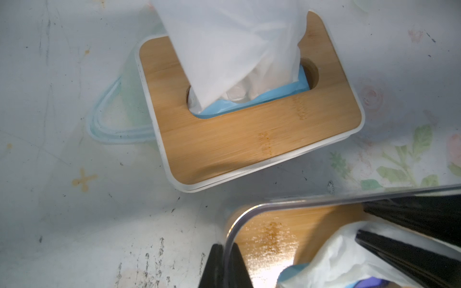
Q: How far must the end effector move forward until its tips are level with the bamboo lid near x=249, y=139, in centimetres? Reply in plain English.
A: Ignoring sideways offset, the bamboo lid near x=249, y=139 is ahead of the fingertips along the tool axis by 5.4 centimetres.
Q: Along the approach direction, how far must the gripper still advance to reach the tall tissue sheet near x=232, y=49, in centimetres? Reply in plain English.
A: Ignoring sideways offset, the tall tissue sheet near x=232, y=49 is ahead of the fingertips along the tool axis by 0.9 centimetres.
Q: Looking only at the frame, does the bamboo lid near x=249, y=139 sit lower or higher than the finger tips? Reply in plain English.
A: The bamboo lid near x=249, y=139 is higher in the frame.
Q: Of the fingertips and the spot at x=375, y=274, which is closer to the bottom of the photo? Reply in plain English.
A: The spot at x=375, y=274 is closer to the bottom edge than the fingertips.
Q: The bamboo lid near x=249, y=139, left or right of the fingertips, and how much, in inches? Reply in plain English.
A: The left/right gap between the gripper fingers and the bamboo lid near x=249, y=139 measures 0.7 inches to the right.
